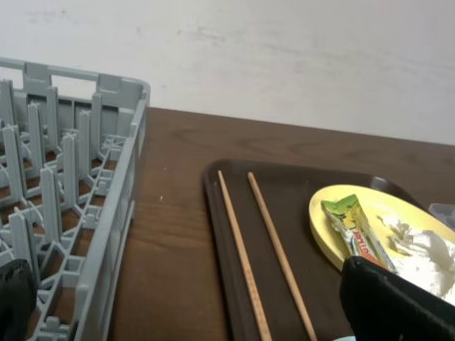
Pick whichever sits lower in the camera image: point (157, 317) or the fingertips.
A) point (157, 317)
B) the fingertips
A
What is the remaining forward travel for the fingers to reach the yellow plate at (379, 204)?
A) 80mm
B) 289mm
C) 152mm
B
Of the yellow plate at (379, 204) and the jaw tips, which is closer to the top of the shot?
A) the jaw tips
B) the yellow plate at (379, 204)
B
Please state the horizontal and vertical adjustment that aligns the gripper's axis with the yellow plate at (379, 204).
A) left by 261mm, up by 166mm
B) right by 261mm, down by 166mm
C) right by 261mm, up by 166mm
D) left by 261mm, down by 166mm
B
